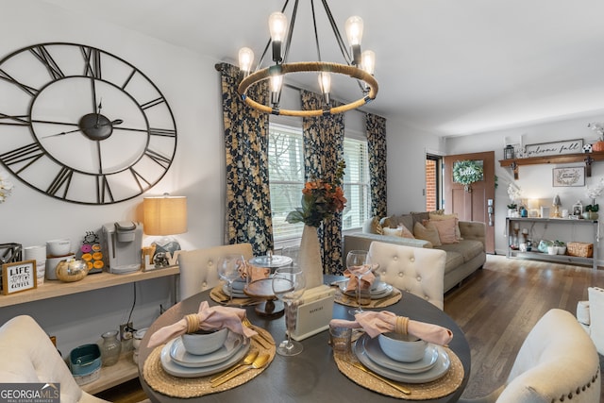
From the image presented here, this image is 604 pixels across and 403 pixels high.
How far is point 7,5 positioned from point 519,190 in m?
7.38

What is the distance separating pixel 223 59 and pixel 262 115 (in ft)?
2.04

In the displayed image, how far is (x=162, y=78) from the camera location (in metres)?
2.35

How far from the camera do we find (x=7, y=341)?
0.80 m

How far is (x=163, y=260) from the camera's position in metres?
2.08

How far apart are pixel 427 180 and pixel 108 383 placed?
21.4 ft

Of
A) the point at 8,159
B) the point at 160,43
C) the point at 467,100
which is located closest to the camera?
the point at 8,159

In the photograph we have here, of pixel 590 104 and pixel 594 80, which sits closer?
pixel 594 80

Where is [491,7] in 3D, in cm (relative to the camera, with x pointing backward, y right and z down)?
(-196, 133, -136)

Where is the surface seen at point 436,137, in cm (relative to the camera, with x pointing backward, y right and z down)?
(-622, 299, -142)

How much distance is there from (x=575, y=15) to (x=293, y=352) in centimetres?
301

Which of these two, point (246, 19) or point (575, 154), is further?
point (575, 154)

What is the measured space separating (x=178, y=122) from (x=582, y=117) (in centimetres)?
654

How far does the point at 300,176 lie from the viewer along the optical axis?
3400mm

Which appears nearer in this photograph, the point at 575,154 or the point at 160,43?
the point at 160,43

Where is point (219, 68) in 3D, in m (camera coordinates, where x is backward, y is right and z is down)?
(-2.61, -0.77, -1.24)

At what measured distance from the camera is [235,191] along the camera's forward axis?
2.64 metres

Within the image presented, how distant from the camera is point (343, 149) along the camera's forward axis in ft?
13.0

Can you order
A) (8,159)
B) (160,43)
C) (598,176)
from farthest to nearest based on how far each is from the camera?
(598,176)
(160,43)
(8,159)

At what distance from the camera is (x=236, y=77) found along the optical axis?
8.86ft

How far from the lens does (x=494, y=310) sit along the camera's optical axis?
10.3ft

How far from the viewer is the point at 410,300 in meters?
1.34

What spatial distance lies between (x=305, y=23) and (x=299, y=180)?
1.69 metres
